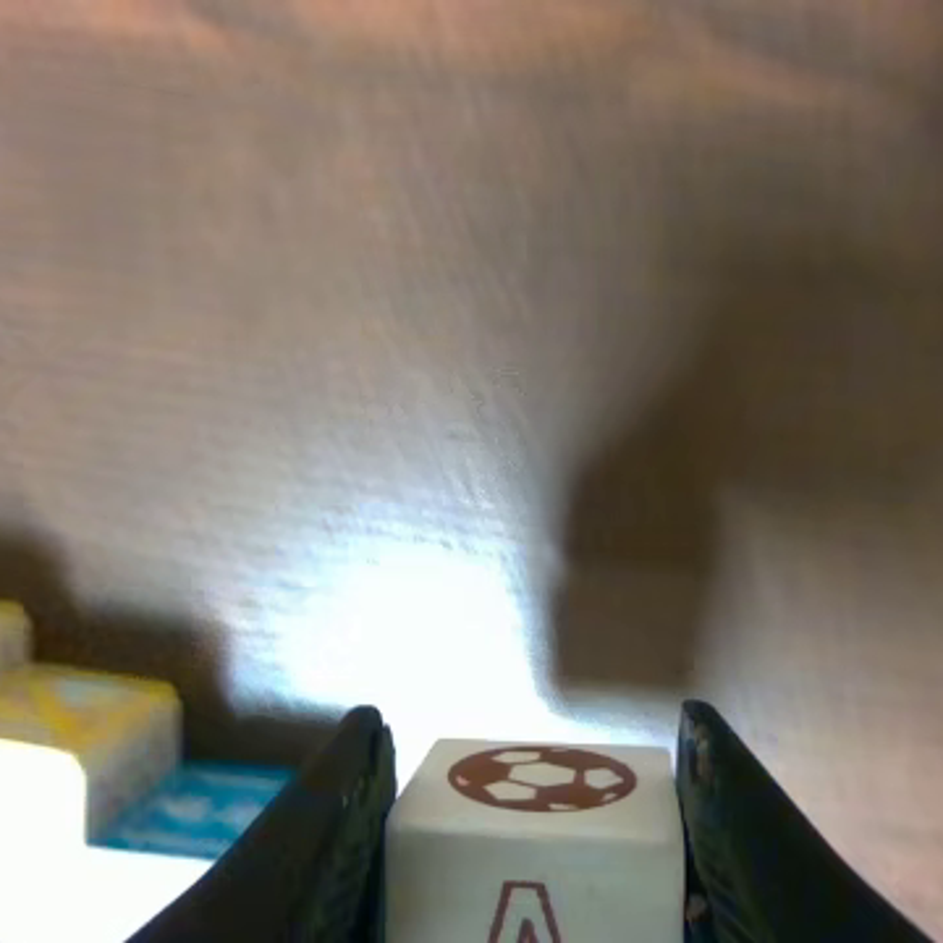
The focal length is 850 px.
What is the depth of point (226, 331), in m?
0.144
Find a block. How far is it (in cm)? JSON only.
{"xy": [535, 834], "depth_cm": 7.8}
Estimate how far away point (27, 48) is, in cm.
14.6
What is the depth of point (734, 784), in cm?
7.4
